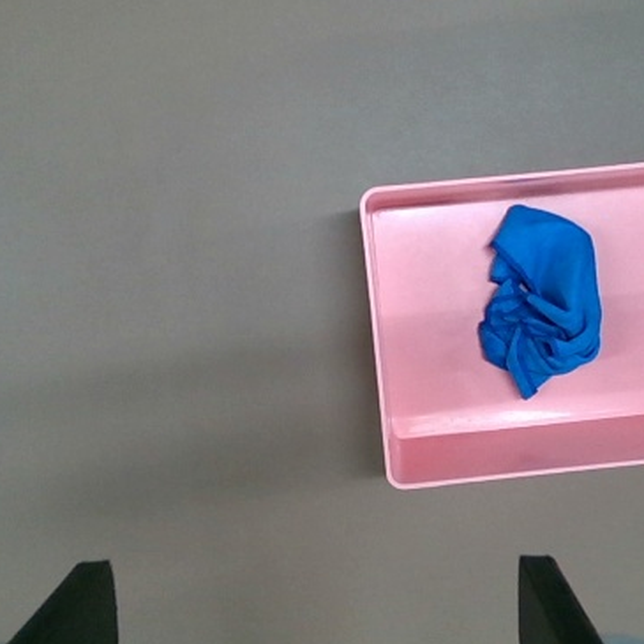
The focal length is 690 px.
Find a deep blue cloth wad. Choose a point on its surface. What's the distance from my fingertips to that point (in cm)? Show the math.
Where the fingertips would meet: at (317, 570), depth ≈ 16.4 cm
Deep blue cloth wad: at (540, 329), depth ≈ 59.0 cm
Forward = object depth − fingertip depth = 59.0 − 16.4 = 42.6 cm
Right of the fingertips ≈ 16.5 cm
Down from the fingertips ≈ -5.4 cm
Straight-line distance = √(forward² + right² + down²) = √(42.6² + 16.5² + (-5.4)²) = 46.0 cm
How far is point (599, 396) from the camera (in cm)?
64.2
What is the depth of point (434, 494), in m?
0.656
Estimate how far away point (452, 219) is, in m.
0.618
